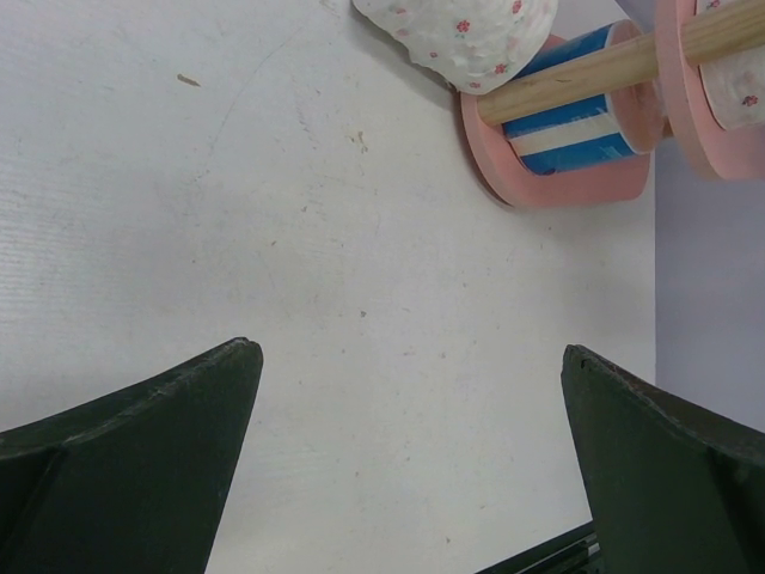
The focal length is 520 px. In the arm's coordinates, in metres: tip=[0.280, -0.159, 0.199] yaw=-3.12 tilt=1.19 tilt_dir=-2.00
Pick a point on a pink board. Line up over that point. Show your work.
Pink board: pixel (740, 154)
Where the gripper would land: (159, 347)
Gap right in the image ~ 0.359 m
Gap up in the image ~ 0.158 m
Image right, in the arm's axes = (cos(yaw), sin(yaw)) = (cos(-3.12), sin(-3.12)) = (-1.000, -0.022)
Image up, in the arm's axes = (-sin(yaw), cos(yaw)) = (0.022, -1.000)
Move = gap right * image right + gap up * image up = 0.359 * (-1.000, -0.022) + 0.158 * (0.022, -1.000) = (-0.356, -0.166) m
Goal = tip + move = (0.280, -0.159) + (-0.356, -0.166) = (-0.076, -0.325) m
Distance to move = sqrt((-0.356)**2 + (-0.166)**2) = 0.393 m
Already lined up (within 0.02 m)? 0.393 >= 0.02, so no
